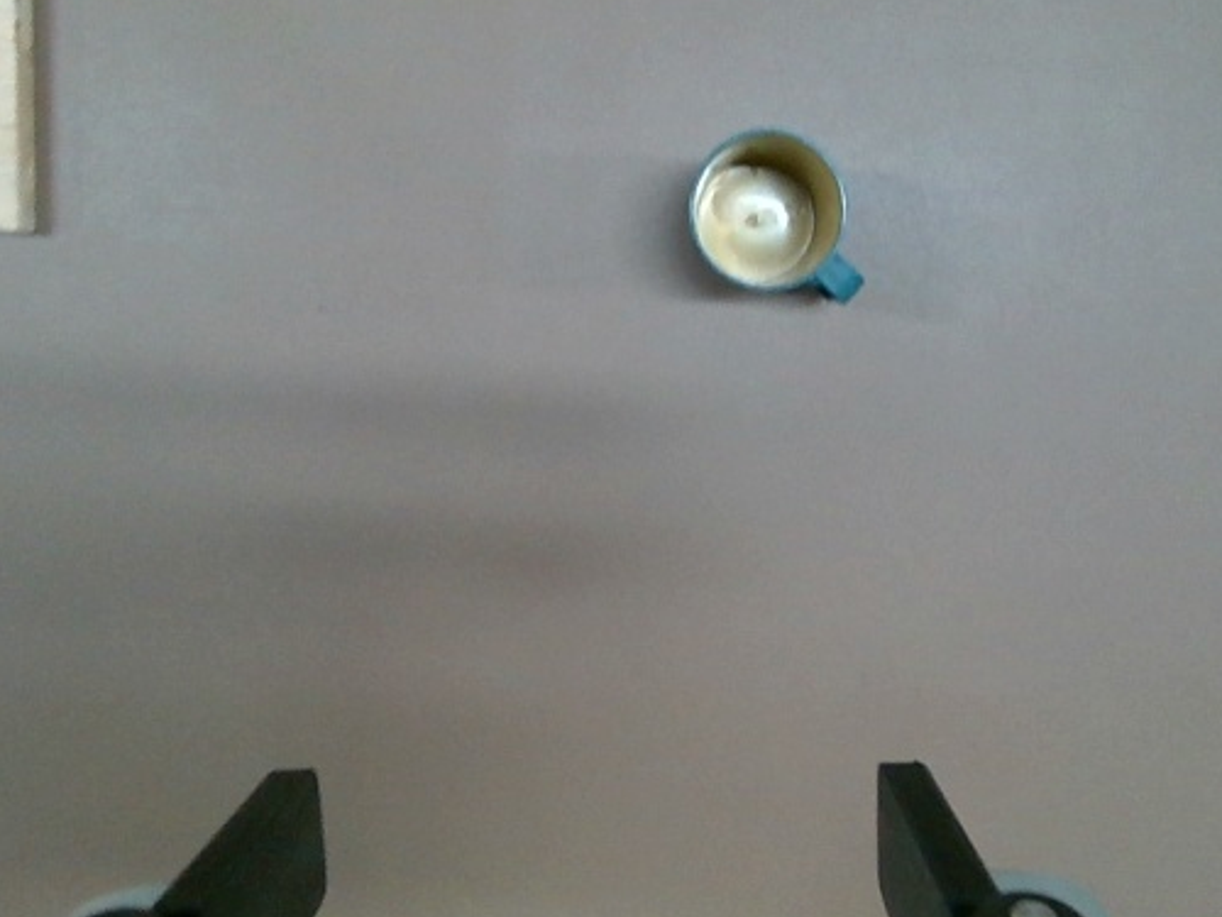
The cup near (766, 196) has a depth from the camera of 57.5 cm.
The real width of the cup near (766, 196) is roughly 9.0 cm.
